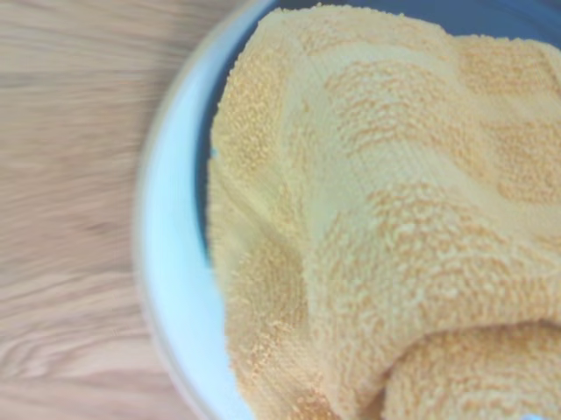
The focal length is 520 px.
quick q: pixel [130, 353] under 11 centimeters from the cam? no
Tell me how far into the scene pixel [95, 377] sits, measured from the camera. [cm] approx. 25.9 centimeters
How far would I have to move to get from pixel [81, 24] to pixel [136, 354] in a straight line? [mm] approx. 166 millimeters
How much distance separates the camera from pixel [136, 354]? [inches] approx. 10.2 inches
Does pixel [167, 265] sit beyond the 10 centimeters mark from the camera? yes
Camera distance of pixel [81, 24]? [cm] approx. 26.2 centimeters
